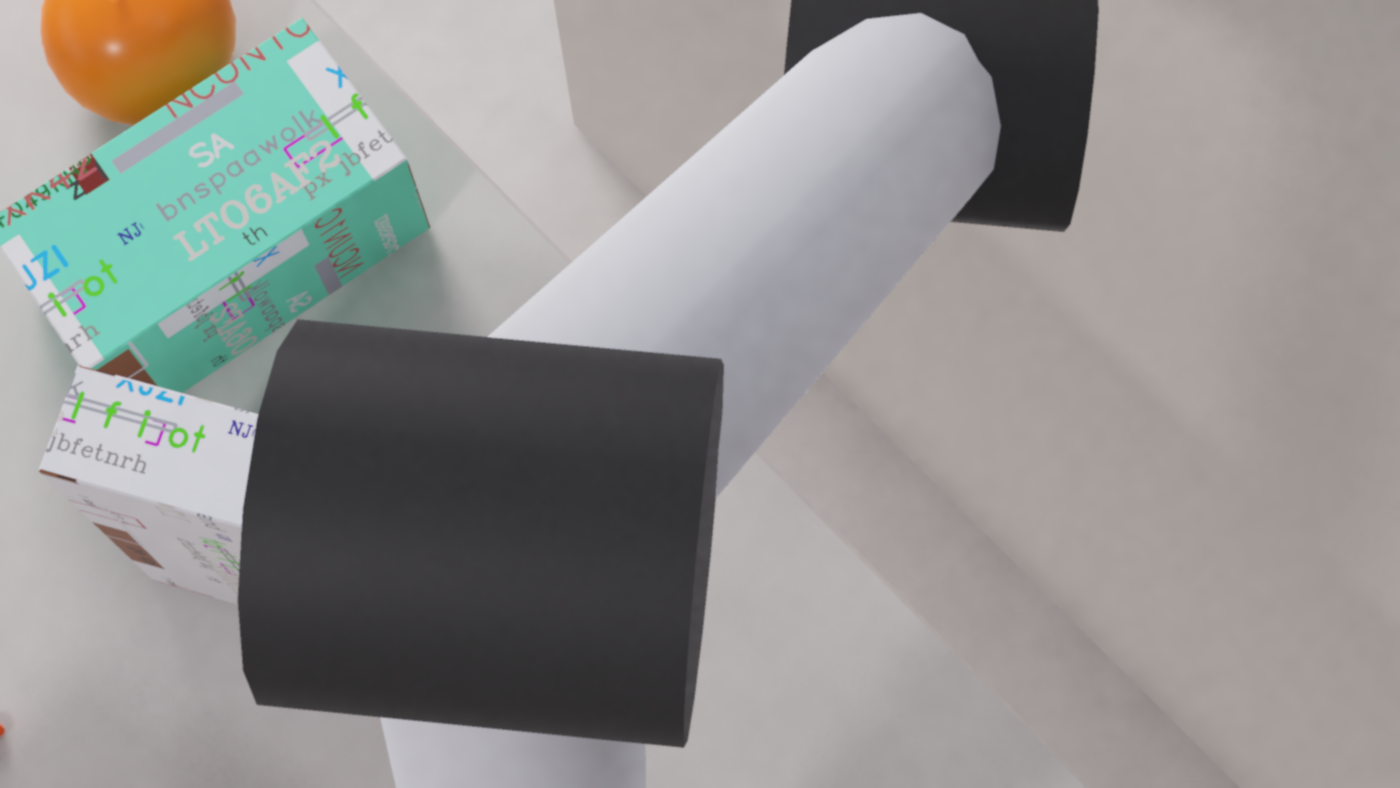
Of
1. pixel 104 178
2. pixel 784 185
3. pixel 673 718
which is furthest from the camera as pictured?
pixel 104 178

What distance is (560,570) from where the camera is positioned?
43.4 cm

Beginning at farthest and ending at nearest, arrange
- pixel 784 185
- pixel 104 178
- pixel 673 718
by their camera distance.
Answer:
pixel 104 178
pixel 784 185
pixel 673 718

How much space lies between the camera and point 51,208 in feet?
3.01

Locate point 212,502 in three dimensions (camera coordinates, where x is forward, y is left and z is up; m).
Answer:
(0.790, 0.156, -0.035)

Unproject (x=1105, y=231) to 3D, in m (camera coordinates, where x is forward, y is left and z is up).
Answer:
(1.138, -0.187, 0.075)

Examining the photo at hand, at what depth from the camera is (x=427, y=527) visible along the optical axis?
0.43 m

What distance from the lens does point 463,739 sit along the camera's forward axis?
1.592 ft

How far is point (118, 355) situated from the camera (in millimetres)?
905

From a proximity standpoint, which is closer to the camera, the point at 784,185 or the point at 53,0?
the point at 784,185

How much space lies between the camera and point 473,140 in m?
1.79

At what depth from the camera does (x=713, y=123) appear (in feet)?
4.97

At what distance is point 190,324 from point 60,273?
0.05 m

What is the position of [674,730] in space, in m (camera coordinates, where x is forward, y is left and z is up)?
(0.451, 0.005, -0.061)

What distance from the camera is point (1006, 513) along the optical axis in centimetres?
162.3

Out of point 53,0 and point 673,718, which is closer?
point 673,718

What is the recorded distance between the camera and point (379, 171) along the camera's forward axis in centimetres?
91.9

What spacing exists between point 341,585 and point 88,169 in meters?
0.53

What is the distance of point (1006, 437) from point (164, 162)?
704 mm

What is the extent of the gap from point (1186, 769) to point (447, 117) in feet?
2.29

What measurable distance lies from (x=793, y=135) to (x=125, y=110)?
1.526 feet

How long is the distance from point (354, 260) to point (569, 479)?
55.0 centimetres
